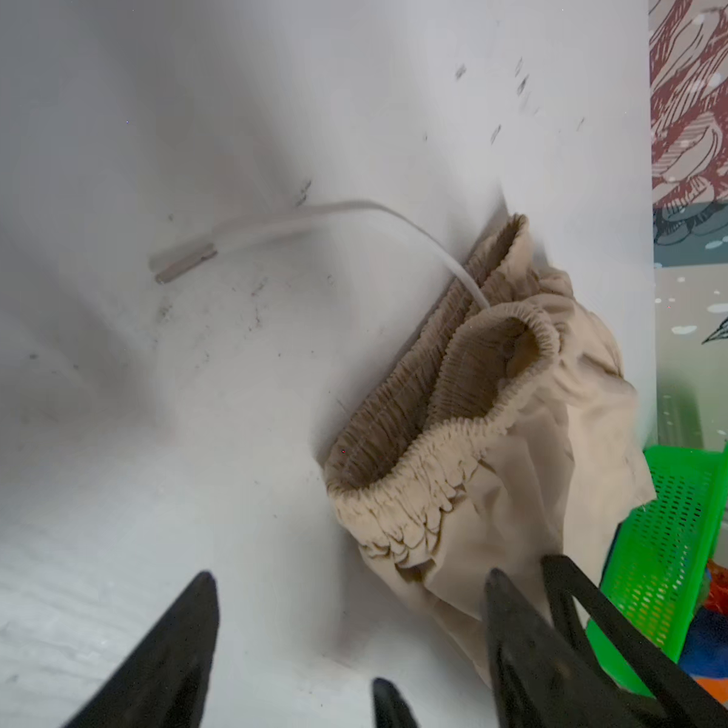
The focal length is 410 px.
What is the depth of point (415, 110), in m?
0.172
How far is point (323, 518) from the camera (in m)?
0.176
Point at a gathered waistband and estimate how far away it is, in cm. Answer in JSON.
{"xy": [435, 454], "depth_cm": 15.9}
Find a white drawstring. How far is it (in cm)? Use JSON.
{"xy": [299, 214], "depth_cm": 14.2}
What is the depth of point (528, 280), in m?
0.228
